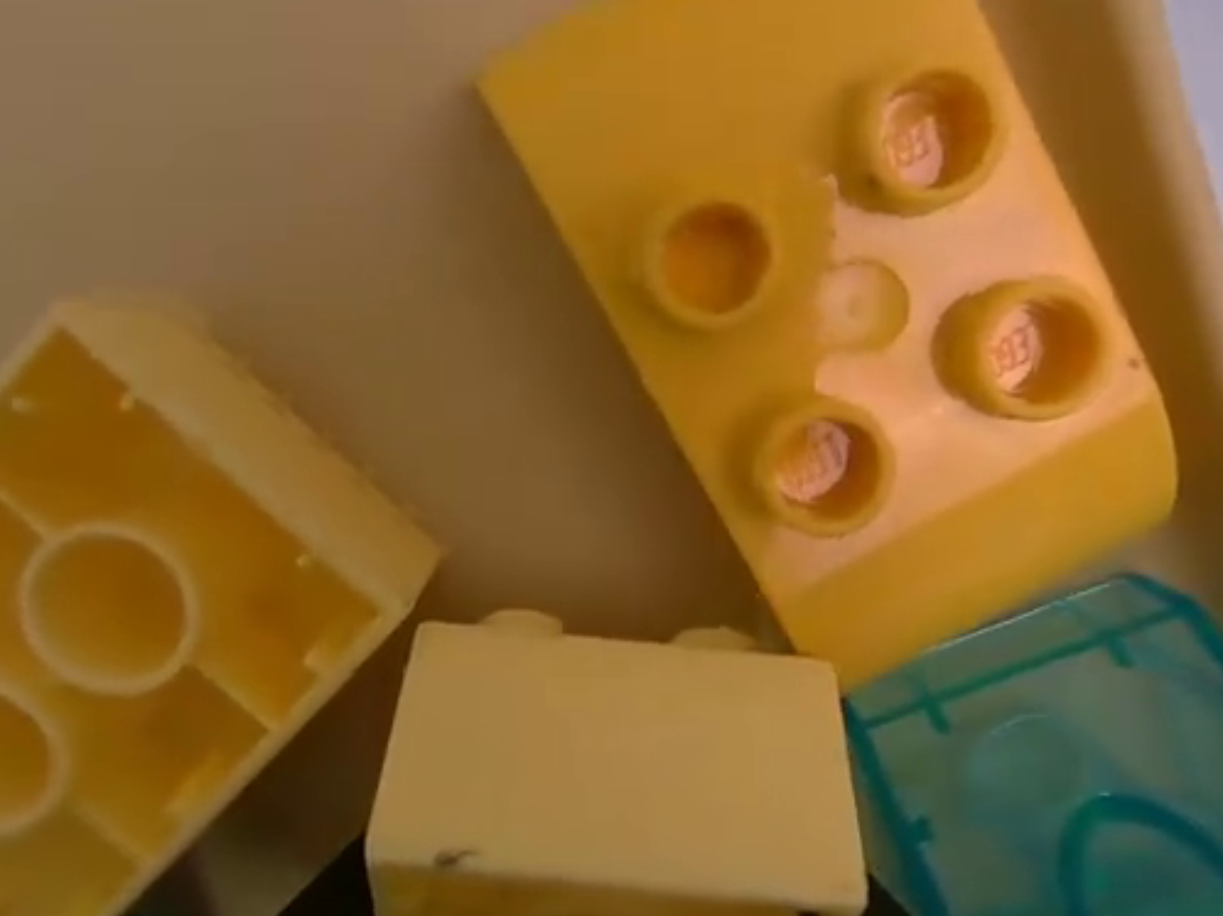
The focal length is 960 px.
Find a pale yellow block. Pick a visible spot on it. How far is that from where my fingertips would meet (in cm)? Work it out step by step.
Where the fingertips would meet: pixel (588, 873), depth ≈ 9.5 cm
Pale yellow block: pixel (615, 848), depth ≈ 6.4 cm
Ahead = object depth - fingertip depth = 6.4 - 9.5 = -3.1 cm
Right of the fingertips ≈ 0.2 cm
Down from the fingertips ≈ -1.3 cm
Distance = √(ahead² + right² + down²) = √((-3.1)² + 0.2² + (-1.3)²) = 3.4 cm
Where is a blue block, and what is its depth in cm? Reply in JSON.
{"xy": [1098, 809], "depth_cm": 7.6}
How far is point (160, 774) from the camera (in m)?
0.076
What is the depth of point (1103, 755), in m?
0.077
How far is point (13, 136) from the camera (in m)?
0.086
